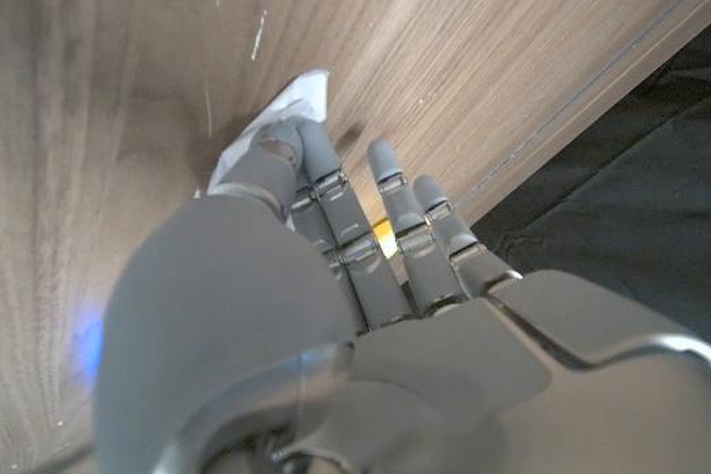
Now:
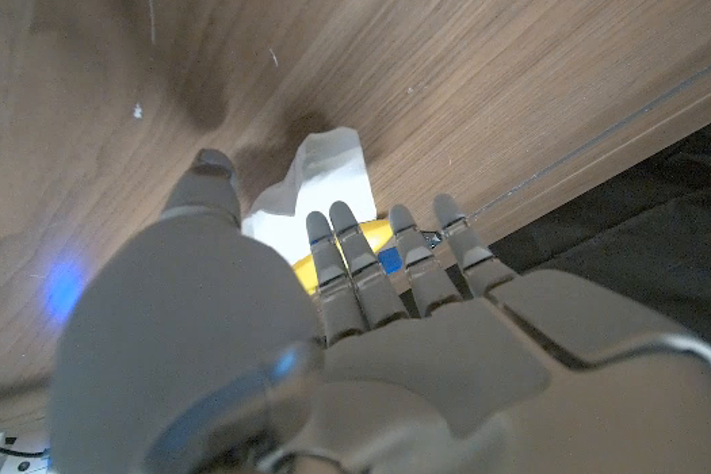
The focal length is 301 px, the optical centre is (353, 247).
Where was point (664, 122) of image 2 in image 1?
[651, 50]
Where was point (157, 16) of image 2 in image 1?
[214, 115]
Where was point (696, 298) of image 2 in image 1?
[706, 212]
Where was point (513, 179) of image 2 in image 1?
[515, 143]
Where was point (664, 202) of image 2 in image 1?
[660, 124]
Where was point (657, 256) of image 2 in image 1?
[662, 179]
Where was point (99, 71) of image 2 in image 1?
[168, 172]
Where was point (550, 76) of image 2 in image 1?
[543, 48]
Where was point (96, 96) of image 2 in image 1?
[165, 192]
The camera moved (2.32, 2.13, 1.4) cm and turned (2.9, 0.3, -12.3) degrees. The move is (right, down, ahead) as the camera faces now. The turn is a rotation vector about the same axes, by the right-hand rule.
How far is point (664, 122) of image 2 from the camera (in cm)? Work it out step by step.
Match in image 1: (651, 50)
Lens distortion: small, but non-square pixels can throw off triangulation
Depth by eye ~ 39.6 cm
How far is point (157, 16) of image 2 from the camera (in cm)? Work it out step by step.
Match in image 1: (214, 115)
Lens distortion: small, but non-square pixels can throw off triangulation
Depth by eye ~ 10.1 cm
